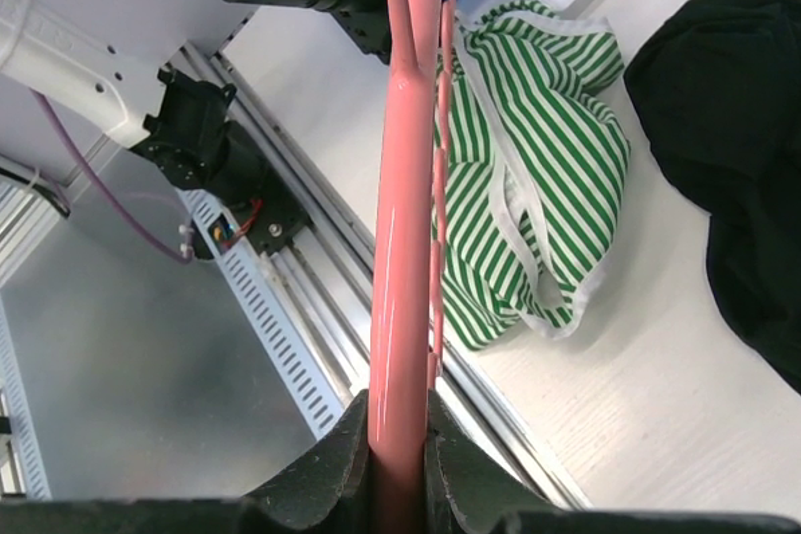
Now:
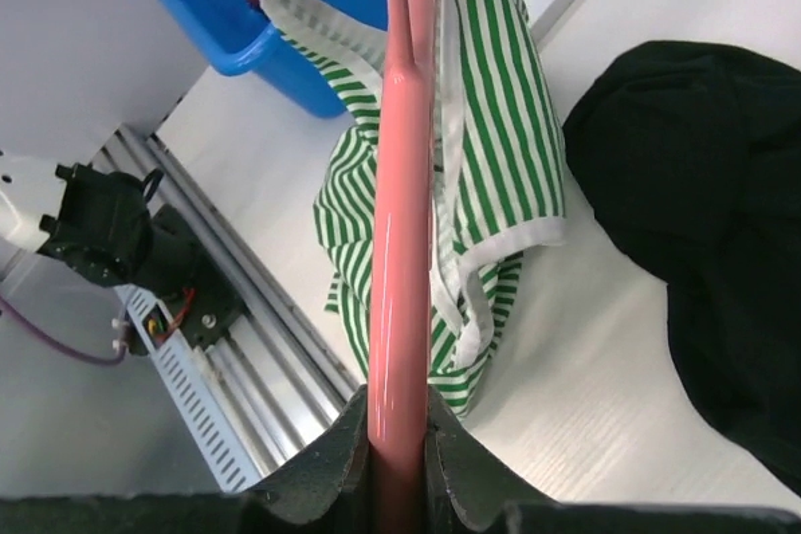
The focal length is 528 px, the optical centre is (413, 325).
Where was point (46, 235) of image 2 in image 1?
[146, 133]
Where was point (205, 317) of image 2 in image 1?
[272, 226]
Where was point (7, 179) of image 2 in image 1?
[119, 76]
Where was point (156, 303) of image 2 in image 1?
[221, 213]
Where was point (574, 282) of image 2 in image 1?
[624, 210]
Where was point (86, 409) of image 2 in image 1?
[152, 307]
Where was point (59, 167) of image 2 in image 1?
[160, 71]
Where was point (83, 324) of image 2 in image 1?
[149, 229]
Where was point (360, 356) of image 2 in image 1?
hidden
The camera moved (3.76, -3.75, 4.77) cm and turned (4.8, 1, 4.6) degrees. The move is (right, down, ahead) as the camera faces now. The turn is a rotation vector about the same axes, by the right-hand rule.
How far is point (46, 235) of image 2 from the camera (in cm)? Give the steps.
Match in image 1: (146, 133)
Lens distortion: small
Without the rotation = (146, 133) rotated by (-4.8, -1, -4.6) degrees = (129, 202)
Shift in x = 129 - 46 = 83 px
Pixels from centre = 129 - 413 = -284 px
Depth = (focal length * move right - pixels from centre * move ahead) / shift = (528 * 3.76 - (-284) * 4.77) / 83 = (1985.28 - (-1354.68)) / 83 = 3339.96 / 83 = 40.2 cm
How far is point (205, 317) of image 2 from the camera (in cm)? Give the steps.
Match in image 1: (272, 226)
Lens distortion: small
Without the rotation = (272, 226) rotated by (-4.8, -1, -4.6) degrees = (258, 283)
Shift in x = 258 - 205 = 53 px
Pixels from centre = 258 - 413 = -155 px
Depth = (focal length * move right - pixels from centre * move ahead) / shift = (528 * 3.76 - (-155) * 4.77) / 53 = (1985.28 - (-739.35)) / 53 = 2724.63 / 53 = 51.4 cm
